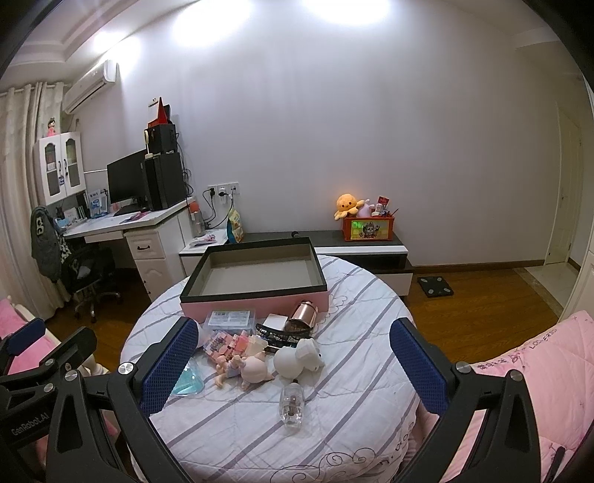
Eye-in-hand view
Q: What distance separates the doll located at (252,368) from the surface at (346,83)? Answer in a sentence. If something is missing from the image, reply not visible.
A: A string stretched from the doll located at (252,368) to the surface at (346,83) would measure 1.6 metres.
